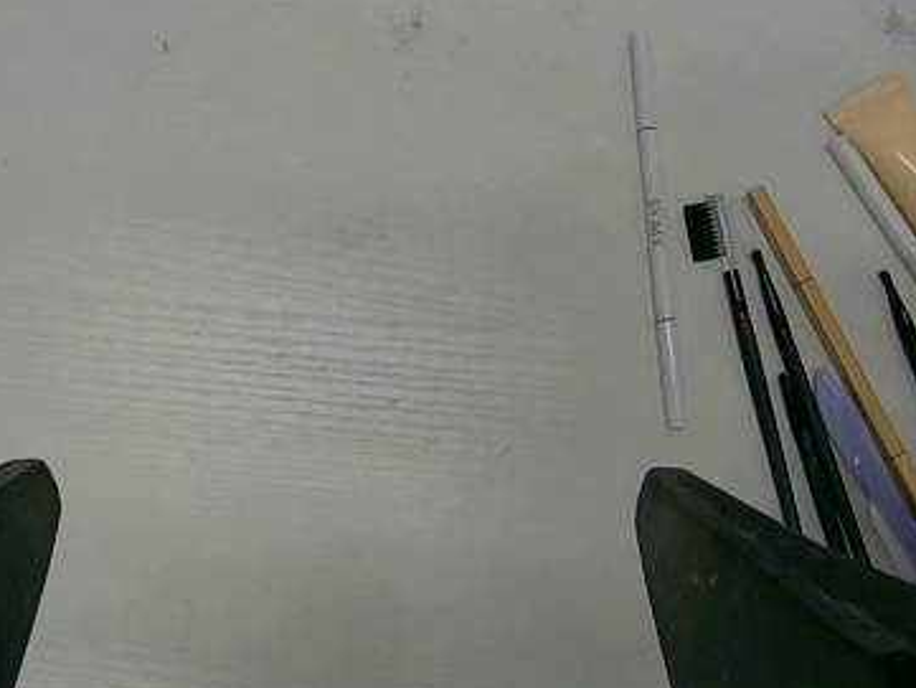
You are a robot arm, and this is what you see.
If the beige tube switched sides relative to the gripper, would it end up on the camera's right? no
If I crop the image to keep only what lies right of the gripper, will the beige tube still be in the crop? yes
